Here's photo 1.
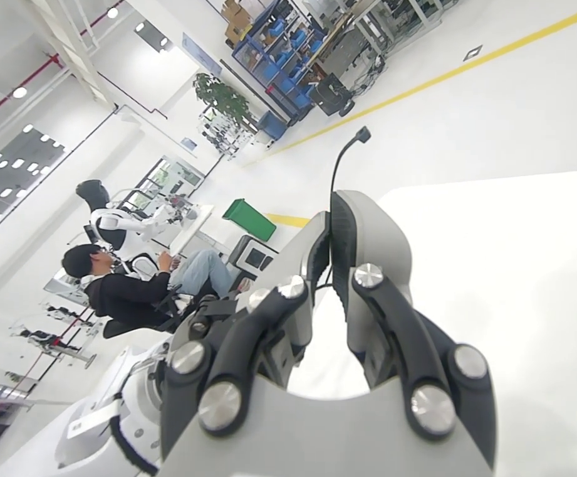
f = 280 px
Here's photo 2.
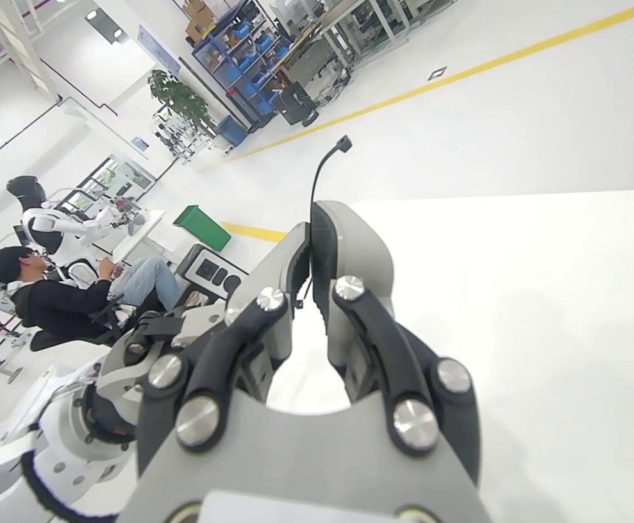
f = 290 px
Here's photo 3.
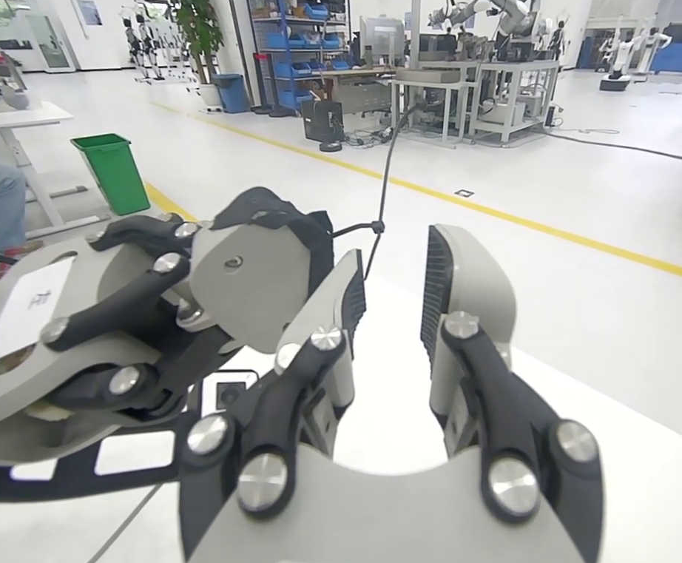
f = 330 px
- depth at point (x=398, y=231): 6.7 ft
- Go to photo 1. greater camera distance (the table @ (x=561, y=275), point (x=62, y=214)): point (x=62, y=214)
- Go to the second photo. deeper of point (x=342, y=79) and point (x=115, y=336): point (x=342, y=79)
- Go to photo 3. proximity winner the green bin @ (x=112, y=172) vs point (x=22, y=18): the green bin @ (x=112, y=172)
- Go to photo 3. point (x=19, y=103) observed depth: 7.1 ft
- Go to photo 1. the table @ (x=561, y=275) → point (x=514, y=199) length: 0.4 ft
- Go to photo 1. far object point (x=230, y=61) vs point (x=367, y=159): point (x=230, y=61)
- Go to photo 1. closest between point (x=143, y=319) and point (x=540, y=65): point (x=540, y=65)
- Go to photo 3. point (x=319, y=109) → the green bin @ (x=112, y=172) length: 6.9 ft
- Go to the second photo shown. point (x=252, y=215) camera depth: 9.0 ft
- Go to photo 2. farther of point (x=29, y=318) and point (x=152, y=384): point (x=29, y=318)
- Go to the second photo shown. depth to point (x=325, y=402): 1.2 ft
